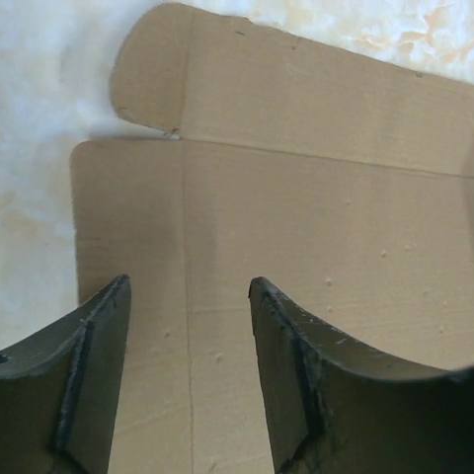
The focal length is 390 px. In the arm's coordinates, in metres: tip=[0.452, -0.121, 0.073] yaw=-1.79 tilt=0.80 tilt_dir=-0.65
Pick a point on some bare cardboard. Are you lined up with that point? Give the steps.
Bare cardboard: pixel (327, 170)
Going straight down, the gripper lands at: (161, 264)
Error right in the image ≈ 0.104 m
Error up in the image ≈ 0.045 m
Image right, in the arm's axes = (cos(yaw), sin(yaw)) = (cos(-1.79), sin(-1.79)) = (-0.217, -0.976)
Image up, in the arm's axes = (-sin(yaw), cos(yaw)) = (0.976, -0.217)
Move = error right · image right + error up · image up = 0.104 · (-0.217, -0.976) + 0.045 · (0.976, -0.217) = (0.021, -0.111) m
Goal = tip + move = (0.452, -0.121) + (0.021, -0.111) = (0.473, -0.232) m
Length of the move = √(0.021² + (-0.111)²) = 0.113 m
Lined up (within 0.02 m)? 0.113 ≥ 0.02, so no
